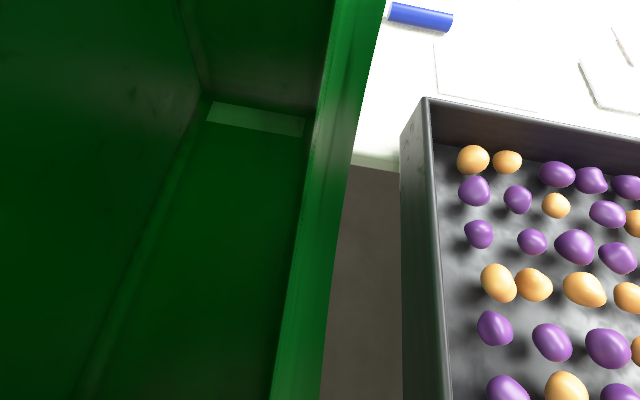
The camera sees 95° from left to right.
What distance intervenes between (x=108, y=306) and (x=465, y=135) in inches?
23.65

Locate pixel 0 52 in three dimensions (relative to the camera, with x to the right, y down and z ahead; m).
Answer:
(-0.217, -0.100, 0.201)

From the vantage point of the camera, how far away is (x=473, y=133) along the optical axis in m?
0.52

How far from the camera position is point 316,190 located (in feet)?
0.20

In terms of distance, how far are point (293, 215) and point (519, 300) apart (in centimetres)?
35.9

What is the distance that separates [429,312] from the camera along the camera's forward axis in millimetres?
332

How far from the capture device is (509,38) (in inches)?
31.90

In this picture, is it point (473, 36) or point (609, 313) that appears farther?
point (473, 36)

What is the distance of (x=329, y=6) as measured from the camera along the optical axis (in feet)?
1.34

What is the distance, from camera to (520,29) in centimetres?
83.9

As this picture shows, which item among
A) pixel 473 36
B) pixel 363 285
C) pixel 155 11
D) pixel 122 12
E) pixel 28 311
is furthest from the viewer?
pixel 363 285

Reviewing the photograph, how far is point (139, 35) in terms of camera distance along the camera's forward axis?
0.35 metres

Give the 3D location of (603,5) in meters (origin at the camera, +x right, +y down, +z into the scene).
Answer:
(0.930, -0.638, 0.971)

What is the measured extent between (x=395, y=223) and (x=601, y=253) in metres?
0.90

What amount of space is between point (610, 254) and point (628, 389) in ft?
0.60

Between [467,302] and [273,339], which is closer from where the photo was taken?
[273,339]

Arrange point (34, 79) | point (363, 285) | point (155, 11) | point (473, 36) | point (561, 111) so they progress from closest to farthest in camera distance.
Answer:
point (34, 79) < point (155, 11) < point (561, 111) < point (473, 36) < point (363, 285)

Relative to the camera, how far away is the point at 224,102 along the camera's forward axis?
573 millimetres

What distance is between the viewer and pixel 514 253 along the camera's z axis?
467 mm

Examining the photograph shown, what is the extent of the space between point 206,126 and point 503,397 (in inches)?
23.00

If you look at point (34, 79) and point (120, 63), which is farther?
point (120, 63)

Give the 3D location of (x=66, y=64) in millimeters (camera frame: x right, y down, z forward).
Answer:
(-218, -116, 254)

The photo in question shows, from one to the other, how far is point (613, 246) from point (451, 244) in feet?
0.79
